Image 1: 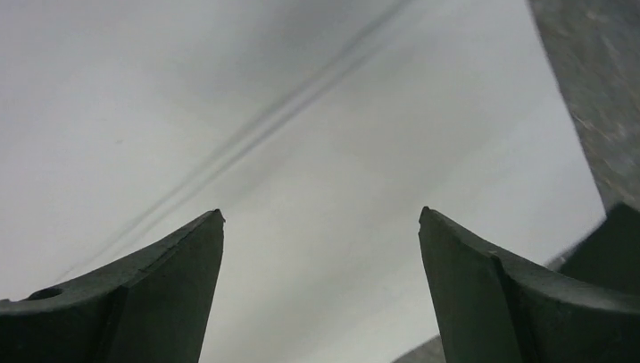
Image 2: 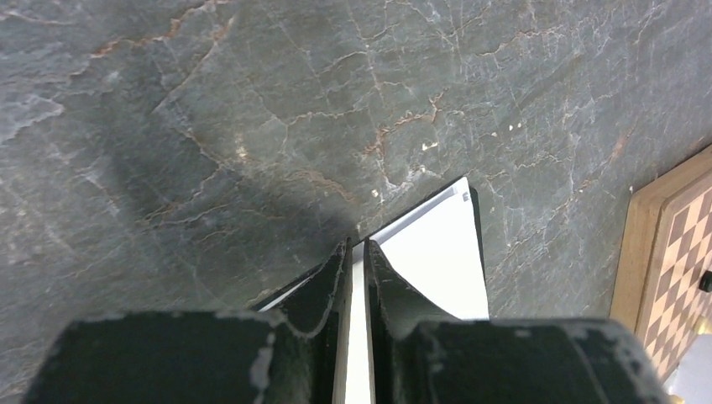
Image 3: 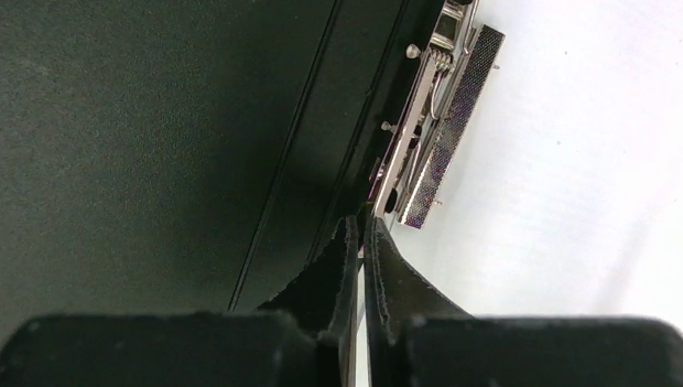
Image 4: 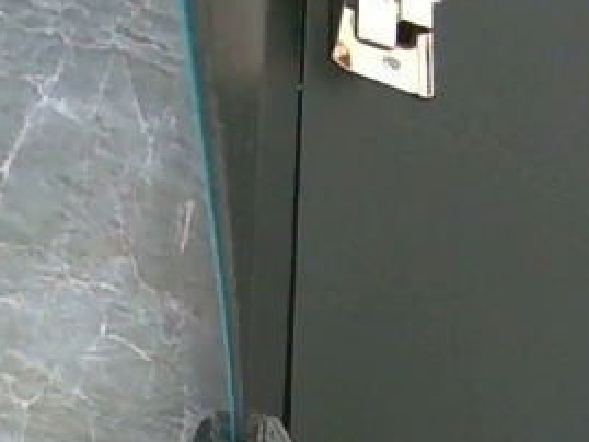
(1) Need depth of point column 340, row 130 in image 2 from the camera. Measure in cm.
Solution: About 13.7 cm.
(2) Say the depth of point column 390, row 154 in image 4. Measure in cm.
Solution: About 24.6 cm.
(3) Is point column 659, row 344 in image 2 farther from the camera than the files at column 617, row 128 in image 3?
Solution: Yes.
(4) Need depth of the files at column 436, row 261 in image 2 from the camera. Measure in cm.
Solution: About 18.6 cm.
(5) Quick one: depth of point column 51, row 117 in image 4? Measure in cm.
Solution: About 21.5 cm.
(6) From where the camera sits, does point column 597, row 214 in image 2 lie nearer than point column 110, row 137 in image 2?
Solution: No.
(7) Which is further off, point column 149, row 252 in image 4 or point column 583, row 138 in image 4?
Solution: Point column 583, row 138 in image 4.
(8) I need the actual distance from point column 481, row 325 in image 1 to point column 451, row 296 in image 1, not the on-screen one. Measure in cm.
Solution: About 2.1 cm.
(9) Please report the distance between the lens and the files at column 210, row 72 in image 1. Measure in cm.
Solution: About 18.4 cm.
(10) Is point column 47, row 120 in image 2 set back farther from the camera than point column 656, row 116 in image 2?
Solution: No.
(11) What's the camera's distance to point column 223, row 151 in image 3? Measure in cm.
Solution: About 14.0 cm.
